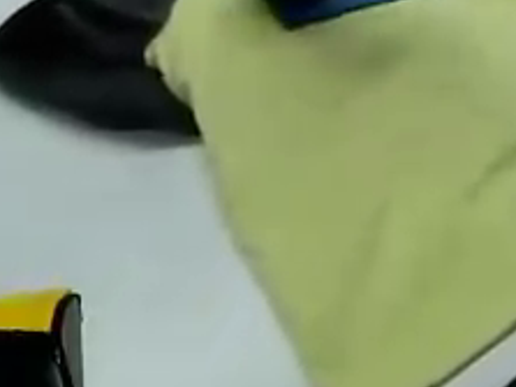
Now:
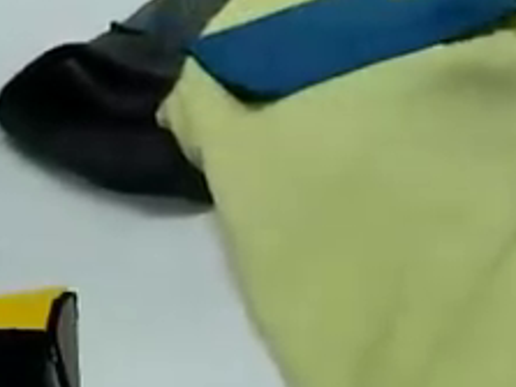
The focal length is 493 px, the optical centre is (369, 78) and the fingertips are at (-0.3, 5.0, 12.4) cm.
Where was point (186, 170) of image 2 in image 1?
[174, 106]
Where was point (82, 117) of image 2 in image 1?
[72, 58]
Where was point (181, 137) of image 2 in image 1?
[169, 75]
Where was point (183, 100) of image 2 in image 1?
[171, 41]
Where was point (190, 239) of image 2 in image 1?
[180, 171]
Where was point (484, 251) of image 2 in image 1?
[460, 188]
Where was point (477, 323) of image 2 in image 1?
[457, 251]
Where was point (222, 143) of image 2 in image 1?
[208, 80]
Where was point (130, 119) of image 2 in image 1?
[119, 60]
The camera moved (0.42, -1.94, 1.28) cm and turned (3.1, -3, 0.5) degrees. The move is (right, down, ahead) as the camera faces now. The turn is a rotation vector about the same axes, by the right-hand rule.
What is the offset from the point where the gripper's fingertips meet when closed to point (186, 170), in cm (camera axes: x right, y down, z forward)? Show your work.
Match in image 1: (174, 106)
Lens distortion: too large to triangulate
Estimated depth ~ 26.1 cm
Right of the camera ~ -10.3 cm
Down from the camera ~ 5.2 cm
Offset = (right, down, depth) - fingertips = (-10.3, 5.2, 26.1) - (-0.3, 5.0, 12.4) = (-10.0, 0.2, 13.7) cm
Would closing now pinch that exact spot? no
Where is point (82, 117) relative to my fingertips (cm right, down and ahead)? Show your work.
Match in image 1: (72, 58)
Lens distortion: too large to triangulate
Estimated depth ~ 27.1 cm
Right of the camera ~ -18.0 cm
Down from the camera ~ 2.4 cm
Offset = (right, down, depth) - fingertips = (-18.0, 2.4, 27.1) - (-0.3, 5.0, 12.4) = (-17.7, -2.6, 14.7) cm
Would closing now pinch that exact spot? no
